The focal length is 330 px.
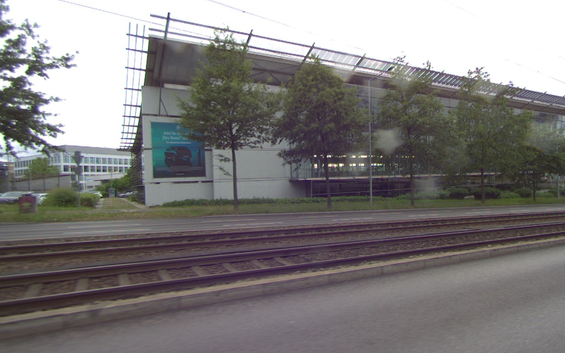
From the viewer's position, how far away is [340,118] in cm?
2456

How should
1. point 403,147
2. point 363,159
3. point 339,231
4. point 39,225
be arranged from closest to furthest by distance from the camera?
point 339,231 < point 39,225 < point 403,147 < point 363,159

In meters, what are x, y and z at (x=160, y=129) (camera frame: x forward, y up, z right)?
(37.41, 4.99, -13.48)

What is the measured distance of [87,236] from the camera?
32.3ft

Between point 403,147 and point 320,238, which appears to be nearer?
point 320,238

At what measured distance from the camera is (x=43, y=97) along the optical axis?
70.1 ft

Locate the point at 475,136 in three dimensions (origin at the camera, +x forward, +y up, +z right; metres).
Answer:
(34.51, 4.07, 20.49)

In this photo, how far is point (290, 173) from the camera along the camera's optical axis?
142 feet

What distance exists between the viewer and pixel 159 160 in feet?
122

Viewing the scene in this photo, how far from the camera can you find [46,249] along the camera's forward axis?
8257mm

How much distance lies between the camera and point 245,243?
8.96 m

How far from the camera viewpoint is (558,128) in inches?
1656

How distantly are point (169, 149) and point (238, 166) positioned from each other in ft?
25.9

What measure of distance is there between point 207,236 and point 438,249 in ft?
21.6

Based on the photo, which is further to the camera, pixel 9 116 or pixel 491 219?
pixel 9 116

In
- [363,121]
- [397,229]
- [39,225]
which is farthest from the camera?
[363,121]

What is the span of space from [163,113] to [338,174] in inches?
914

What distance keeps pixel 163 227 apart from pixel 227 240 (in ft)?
15.7

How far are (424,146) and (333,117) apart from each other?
14.2 metres

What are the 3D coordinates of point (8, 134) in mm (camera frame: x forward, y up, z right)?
(16924, 1961, -13478)

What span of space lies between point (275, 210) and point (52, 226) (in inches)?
520

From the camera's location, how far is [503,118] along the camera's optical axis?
38.3 meters
